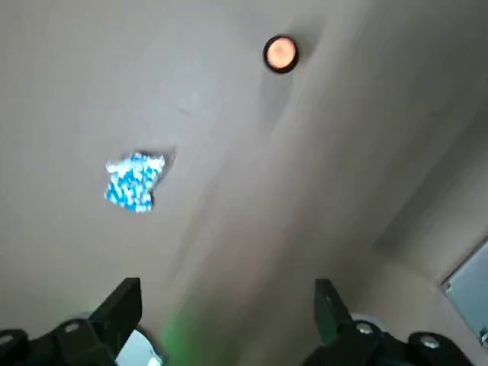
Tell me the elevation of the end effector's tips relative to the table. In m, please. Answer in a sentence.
To bring its tips level with the table, the hand must descend 0.338 m.
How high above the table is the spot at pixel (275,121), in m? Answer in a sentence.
Measured up from the table, the spot at pixel (275,121) is at 0.000 m.
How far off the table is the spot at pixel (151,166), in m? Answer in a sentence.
Relative to the table, the height of the spot at pixel (151,166) is 0.016 m.
